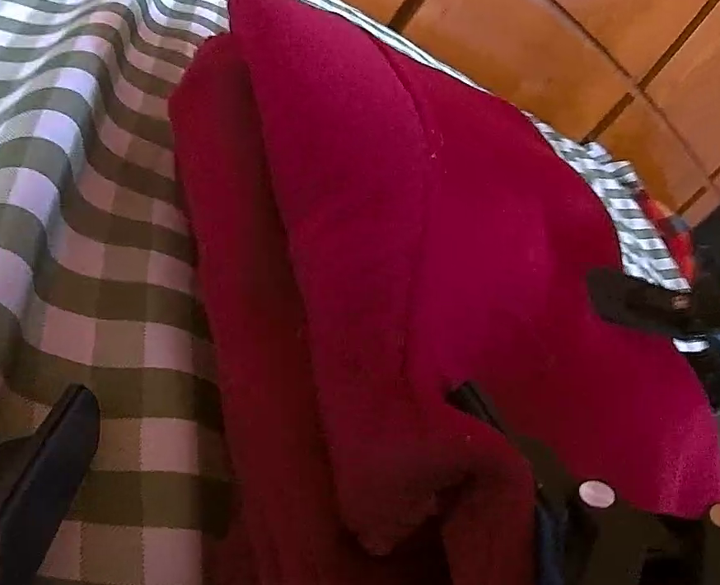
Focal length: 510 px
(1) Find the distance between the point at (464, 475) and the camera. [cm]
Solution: roughly 8.6cm
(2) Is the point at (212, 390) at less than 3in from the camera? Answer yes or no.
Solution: no
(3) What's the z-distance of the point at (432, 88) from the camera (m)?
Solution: roughly 0.168m
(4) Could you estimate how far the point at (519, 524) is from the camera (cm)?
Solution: roughly 7.9cm
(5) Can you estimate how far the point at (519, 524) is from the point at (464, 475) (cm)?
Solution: roughly 1.4cm
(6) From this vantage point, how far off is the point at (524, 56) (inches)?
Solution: roughly 23.2in
